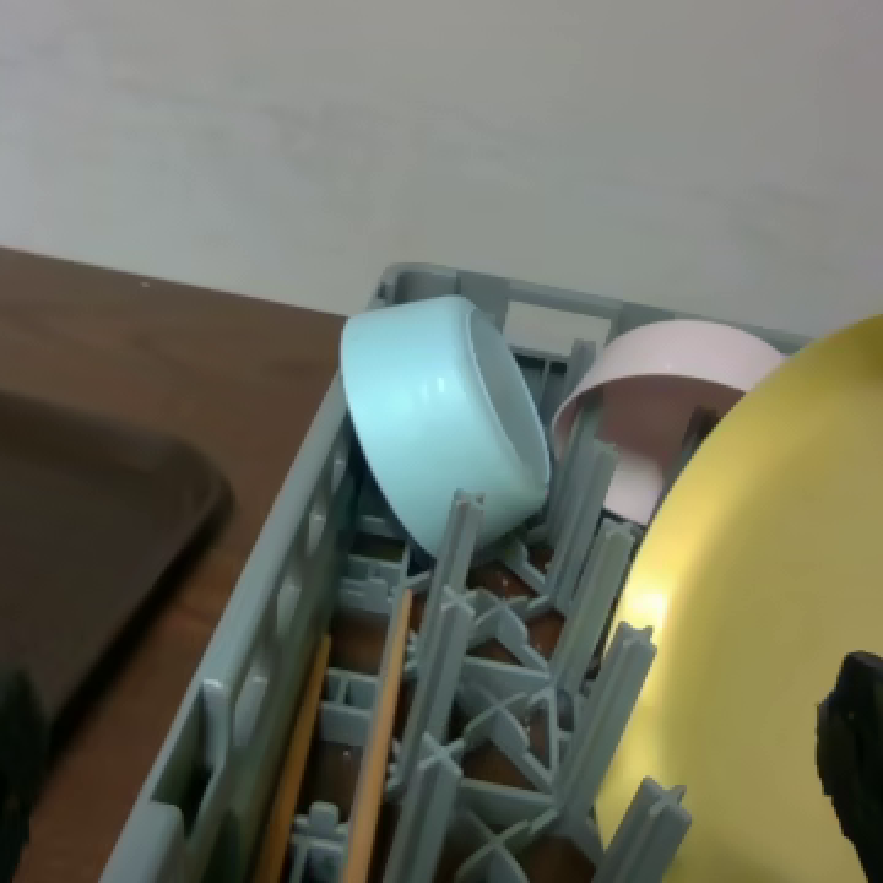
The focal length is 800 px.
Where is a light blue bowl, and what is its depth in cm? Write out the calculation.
Pixel: (445, 420)
Endpoints: (396, 307), (495, 537)
Span in pixels = √((495 − 396)² + (537 − 307)²) = 250 px
Physical span ≈ 10.2 cm
Distance = focal length × physical span ÷ span in pixels = 800 × 10.2 ÷ 250 = 32.6 cm
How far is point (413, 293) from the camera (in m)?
0.428
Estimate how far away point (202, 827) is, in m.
0.173
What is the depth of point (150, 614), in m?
0.326
